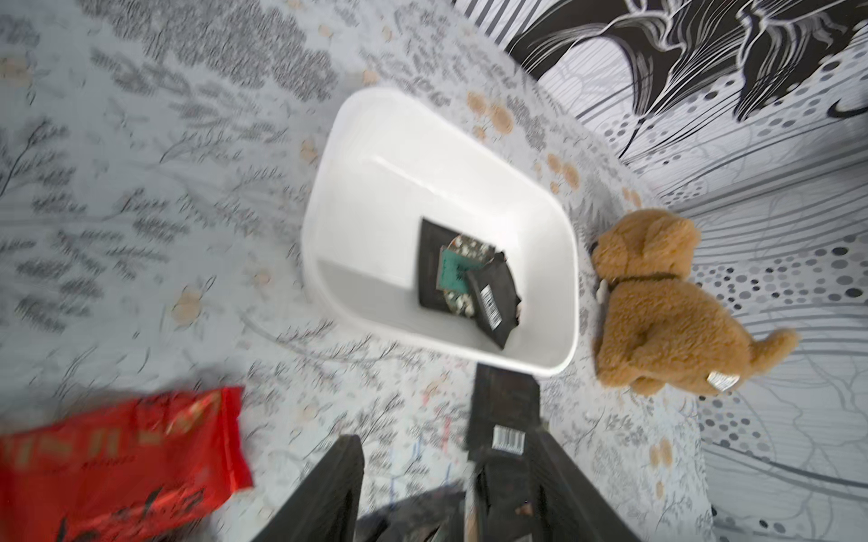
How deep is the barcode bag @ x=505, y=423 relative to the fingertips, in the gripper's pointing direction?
13.0 centimeters

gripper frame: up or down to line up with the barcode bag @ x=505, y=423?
down

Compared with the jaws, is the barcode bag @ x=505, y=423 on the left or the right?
right

